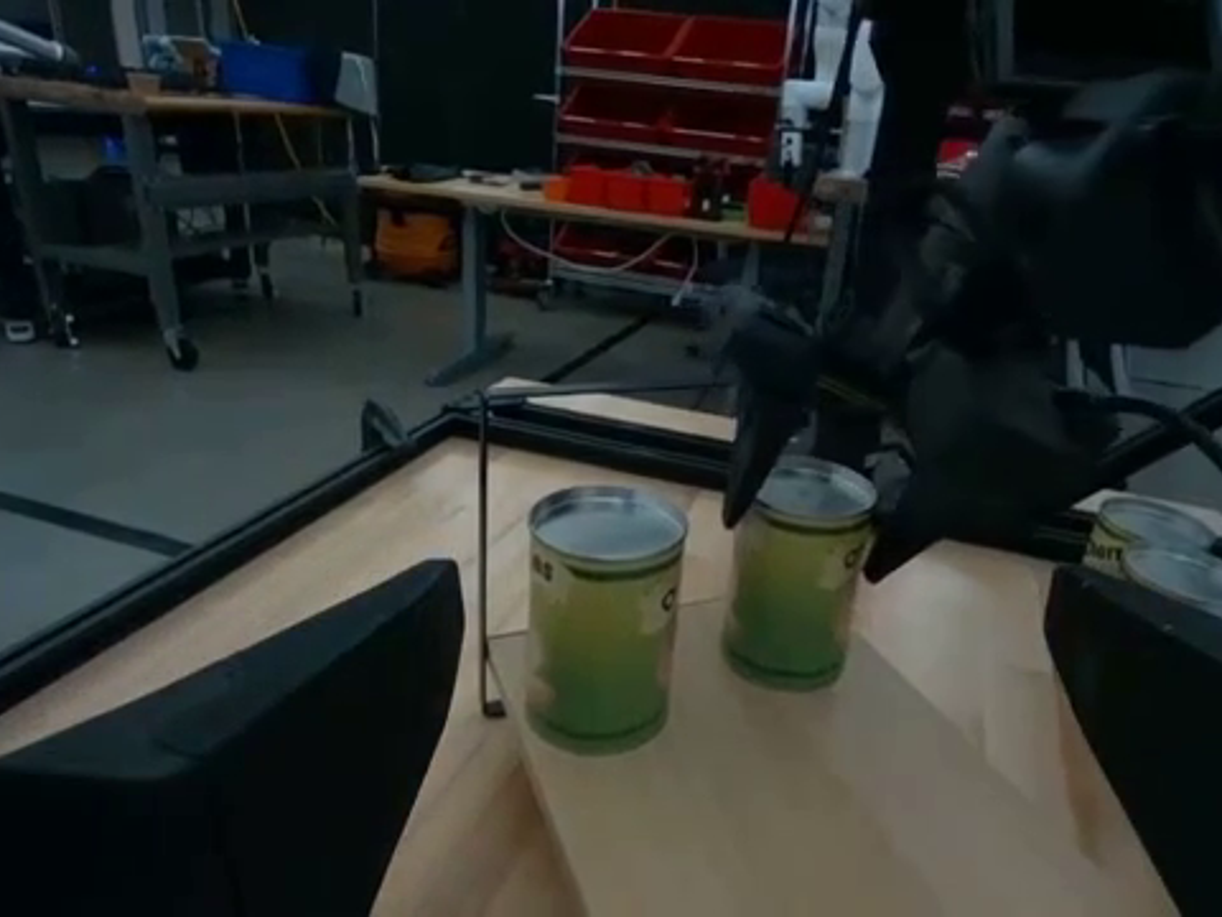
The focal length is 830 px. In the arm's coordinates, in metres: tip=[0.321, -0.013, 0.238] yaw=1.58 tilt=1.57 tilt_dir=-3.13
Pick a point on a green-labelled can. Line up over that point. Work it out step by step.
Green-labelled can: pixel (604, 531)
Going straight down, the gripper lands: below the picture
Gap right in the picture ≈ -0.037 m
Gap up in the picture ≈ 0.217 m
Picture right, in the arm's axes = (cos(yaw), sin(yaw)) = (cos(1.58), sin(1.58)) = (-0.009, 1.000)
Picture up, in the arm's axes = (-sin(yaw), cos(yaw)) = (-1.000, -0.009)
Move = gap right * picture right + gap up * picture up = -0.037 * (-0.009, 1.000) + 0.217 * (-1.000, -0.009) = (-0.217, -0.039) m
Target = tip + move = (0.321, -0.013) + (-0.217, -0.039) = (0.104, -0.052) m
Distance to move = sqrt((-0.217)^2 + (-0.039)^2) = 0.220 m
Lined up already (within 0.02 m)? 0.220 >= 0.02, so no
